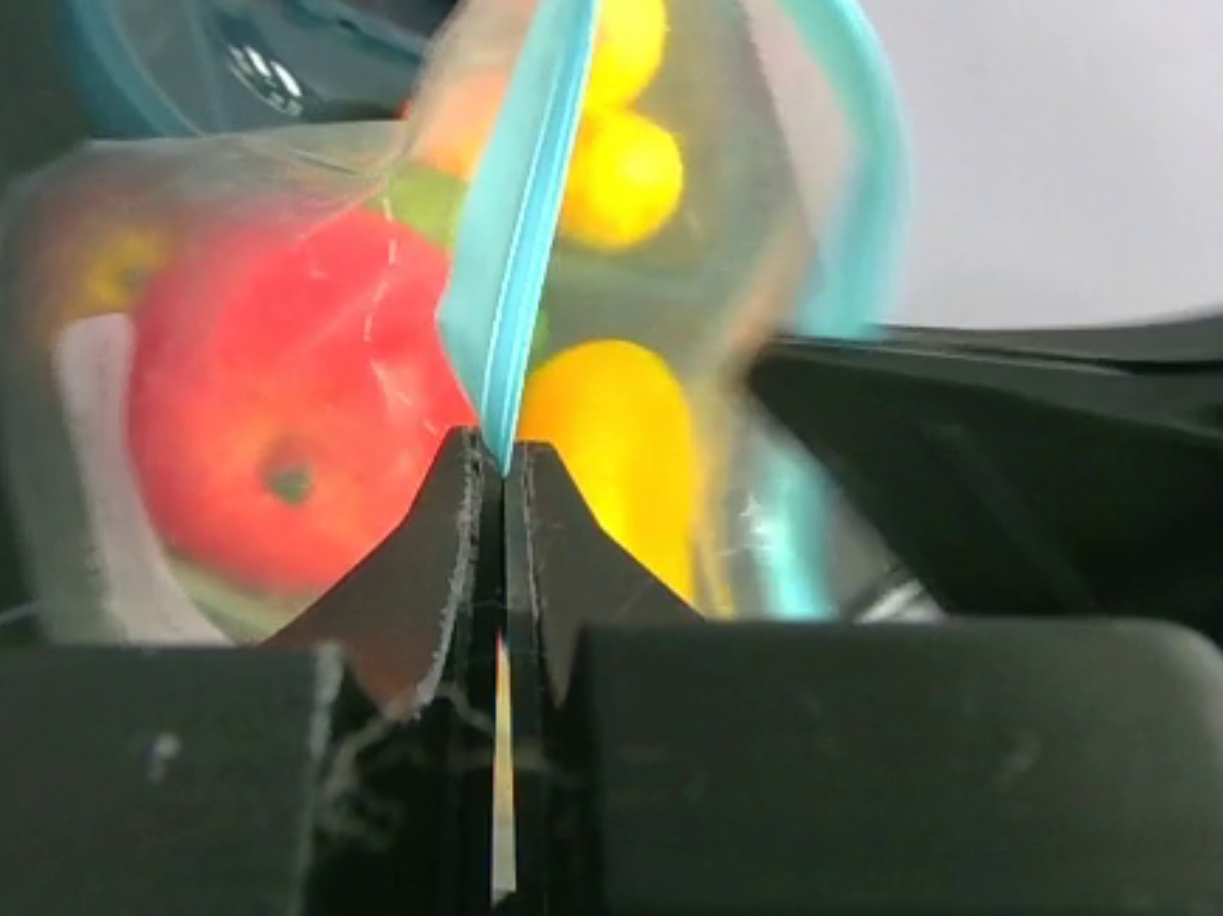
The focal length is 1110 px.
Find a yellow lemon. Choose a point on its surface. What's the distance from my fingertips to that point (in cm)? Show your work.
Where the fingertips would meet: at (502, 455), depth ≈ 14.9 cm
Yellow lemon: at (626, 173), depth ≈ 21.7 cm
Forward = object depth − fingertip depth = 21.7 − 14.9 = 6.8 cm
Right of the fingertips ≈ 2.3 cm
Down from the fingertips ≈ -4.7 cm
Straight-line distance = √(forward² + right² + down²) = √(6.8² + 2.3² + (-4.7)²) = 8.6 cm
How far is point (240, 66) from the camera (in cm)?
44.8
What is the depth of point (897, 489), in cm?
21.2
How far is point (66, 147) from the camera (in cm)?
38.7
